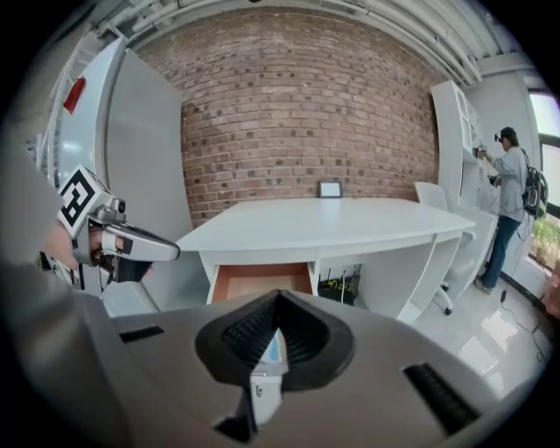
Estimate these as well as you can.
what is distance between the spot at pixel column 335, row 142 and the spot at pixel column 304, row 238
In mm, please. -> 784 millimeters
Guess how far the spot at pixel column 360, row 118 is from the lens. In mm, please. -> 677 millimeters
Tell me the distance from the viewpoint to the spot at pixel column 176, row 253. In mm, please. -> 162 millimeters
